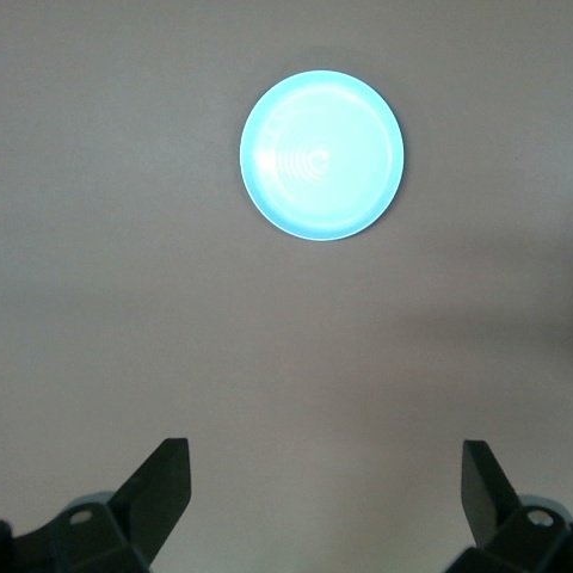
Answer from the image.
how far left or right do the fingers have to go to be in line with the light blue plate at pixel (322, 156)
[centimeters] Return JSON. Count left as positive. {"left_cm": 2.7}
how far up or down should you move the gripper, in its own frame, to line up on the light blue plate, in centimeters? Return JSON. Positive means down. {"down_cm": -18.4}
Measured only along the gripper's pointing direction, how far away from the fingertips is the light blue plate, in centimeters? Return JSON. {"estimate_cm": 38.6}
